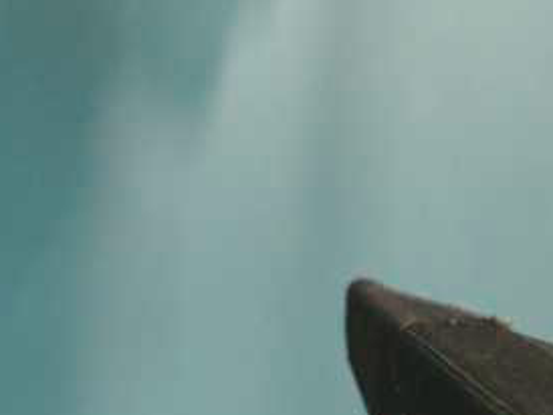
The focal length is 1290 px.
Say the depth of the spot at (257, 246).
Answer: 265 mm from the camera.
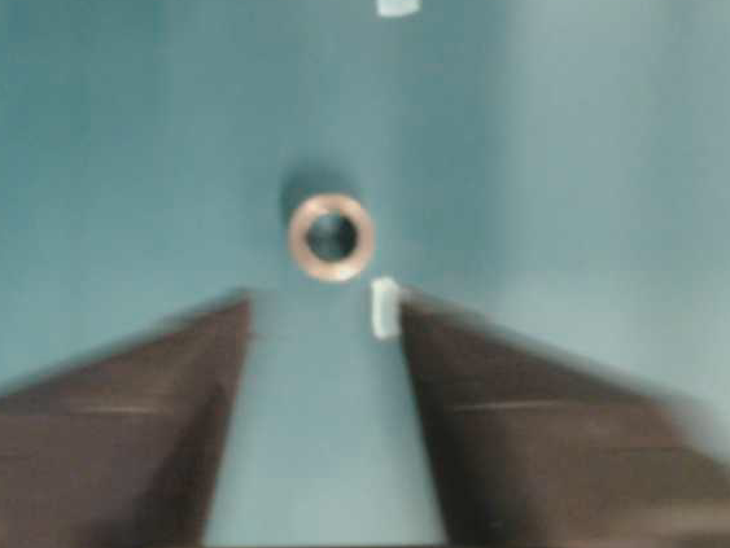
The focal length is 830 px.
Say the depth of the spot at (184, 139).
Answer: 238 mm from the camera.
